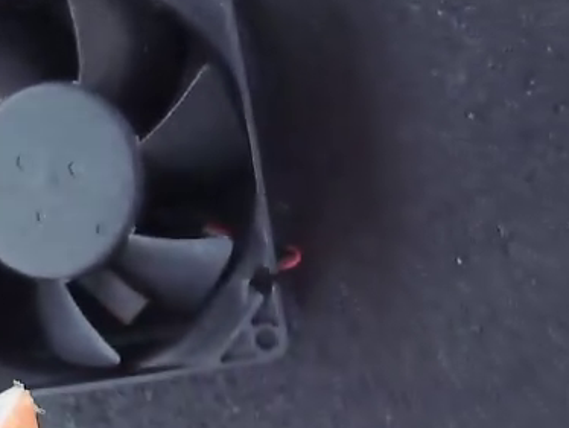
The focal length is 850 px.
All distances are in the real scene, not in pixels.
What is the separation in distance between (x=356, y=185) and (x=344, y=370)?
0.047 meters

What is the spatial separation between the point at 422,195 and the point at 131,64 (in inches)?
3.01

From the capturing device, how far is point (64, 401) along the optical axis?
216mm

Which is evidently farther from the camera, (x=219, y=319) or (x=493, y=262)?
(x=493, y=262)

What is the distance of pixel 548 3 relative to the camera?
19.4 cm

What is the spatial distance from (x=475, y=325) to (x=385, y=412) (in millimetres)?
32

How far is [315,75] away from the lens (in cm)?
20.0

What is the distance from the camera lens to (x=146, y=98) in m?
0.178

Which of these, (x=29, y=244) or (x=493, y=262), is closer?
(x=29, y=244)

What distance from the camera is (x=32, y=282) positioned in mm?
182

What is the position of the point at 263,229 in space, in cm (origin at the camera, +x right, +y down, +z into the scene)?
(-0.4, 0.3, 17.3)

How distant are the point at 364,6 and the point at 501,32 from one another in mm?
34

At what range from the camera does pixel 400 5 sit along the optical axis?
0.196 meters

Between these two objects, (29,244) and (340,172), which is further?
(340,172)

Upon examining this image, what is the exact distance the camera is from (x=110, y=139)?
0.174 meters

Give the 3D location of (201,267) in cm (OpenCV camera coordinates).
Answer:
(-1.8, 1.1, 18.0)

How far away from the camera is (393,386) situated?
8.20 inches

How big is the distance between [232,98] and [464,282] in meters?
0.075

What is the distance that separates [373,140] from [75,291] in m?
0.079

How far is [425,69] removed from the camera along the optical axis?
19.8cm

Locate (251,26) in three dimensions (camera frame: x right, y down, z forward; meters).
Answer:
(-0.008, -0.046, 0.198)
